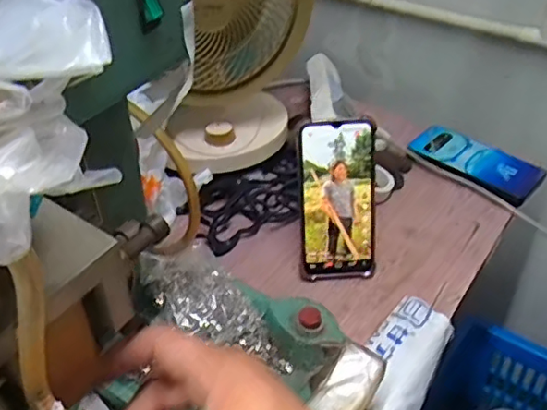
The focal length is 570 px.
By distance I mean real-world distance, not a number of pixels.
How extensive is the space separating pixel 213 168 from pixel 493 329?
580mm

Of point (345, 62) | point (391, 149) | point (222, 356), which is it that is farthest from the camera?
point (345, 62)

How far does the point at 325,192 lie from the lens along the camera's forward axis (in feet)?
1.934

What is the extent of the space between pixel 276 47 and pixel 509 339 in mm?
636

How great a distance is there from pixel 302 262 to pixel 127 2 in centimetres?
38.8

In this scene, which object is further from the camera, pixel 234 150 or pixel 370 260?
pixel 234 150

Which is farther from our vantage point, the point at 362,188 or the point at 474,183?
the point at 474,183

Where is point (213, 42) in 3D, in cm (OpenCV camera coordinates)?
(-6.6, -18.0, 62.6)

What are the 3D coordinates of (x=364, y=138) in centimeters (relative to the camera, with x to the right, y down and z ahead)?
(9.0, -6.7, 57.7)

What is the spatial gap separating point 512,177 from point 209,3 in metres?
0.432

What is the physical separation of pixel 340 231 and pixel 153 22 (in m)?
0.359

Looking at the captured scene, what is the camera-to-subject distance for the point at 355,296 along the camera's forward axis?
0.609 meters

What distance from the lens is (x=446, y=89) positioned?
107.7 centimetres

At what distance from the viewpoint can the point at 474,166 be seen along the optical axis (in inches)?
29.01

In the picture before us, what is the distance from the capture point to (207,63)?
2.109 feet

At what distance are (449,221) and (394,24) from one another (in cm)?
48.5

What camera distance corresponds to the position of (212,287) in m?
0.499

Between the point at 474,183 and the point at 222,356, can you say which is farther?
the point at 474,183

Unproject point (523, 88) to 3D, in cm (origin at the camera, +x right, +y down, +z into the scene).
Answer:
(40.7, -19.1, 96.4)

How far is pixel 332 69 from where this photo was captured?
87.9 cm

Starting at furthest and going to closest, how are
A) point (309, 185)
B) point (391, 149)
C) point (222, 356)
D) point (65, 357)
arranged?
1. point (391, 149)
2. point (309, 185)
3. point (222, 356)
4. point (65, 357)

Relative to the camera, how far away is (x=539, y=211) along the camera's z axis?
41.30 inches

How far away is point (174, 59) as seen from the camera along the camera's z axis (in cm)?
32.8
